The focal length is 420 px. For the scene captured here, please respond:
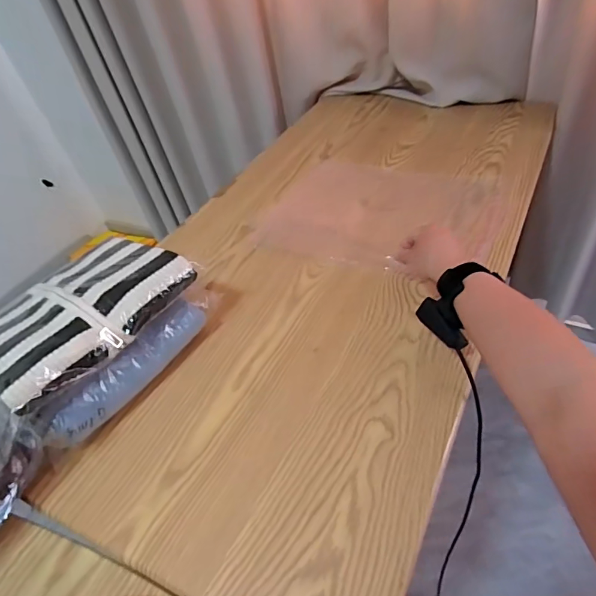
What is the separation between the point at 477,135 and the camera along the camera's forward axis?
930 millimetres

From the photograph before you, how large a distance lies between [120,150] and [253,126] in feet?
1.79

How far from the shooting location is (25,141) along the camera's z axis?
1.94m

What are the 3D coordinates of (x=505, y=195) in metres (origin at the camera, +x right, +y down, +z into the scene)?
(0.379, -0.183, 0.752)

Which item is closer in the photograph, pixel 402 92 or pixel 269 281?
pixel 269 281

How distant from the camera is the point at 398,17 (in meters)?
1.01

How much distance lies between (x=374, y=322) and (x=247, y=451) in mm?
243

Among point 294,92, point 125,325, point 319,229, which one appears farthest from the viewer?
point 294,92

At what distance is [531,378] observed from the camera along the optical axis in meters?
0.33

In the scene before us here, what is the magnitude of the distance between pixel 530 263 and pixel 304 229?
2.576ft

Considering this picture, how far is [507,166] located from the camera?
81.6 centimetres

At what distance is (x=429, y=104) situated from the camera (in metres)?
1.08

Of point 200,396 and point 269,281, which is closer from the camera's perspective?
point 200,396

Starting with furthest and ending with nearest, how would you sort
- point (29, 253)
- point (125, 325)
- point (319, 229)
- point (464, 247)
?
point (29, 253)
point (319, 229)
point (464, 247)
point (125, 325)

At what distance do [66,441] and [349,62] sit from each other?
1.08 metres

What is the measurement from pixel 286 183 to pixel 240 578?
72.1cm

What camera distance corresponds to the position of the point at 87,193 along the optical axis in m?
2.17

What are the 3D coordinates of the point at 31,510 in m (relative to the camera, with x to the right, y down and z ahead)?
(-0.294, 0.238, 0.465)

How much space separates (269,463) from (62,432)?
0.23 m

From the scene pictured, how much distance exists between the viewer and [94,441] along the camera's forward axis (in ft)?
1.66

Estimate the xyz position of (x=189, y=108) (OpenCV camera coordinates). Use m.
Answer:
(-0.315, -0.552, 1.365)

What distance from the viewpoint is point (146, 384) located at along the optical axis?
1.751ft

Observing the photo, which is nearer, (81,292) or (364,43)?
(81,292)
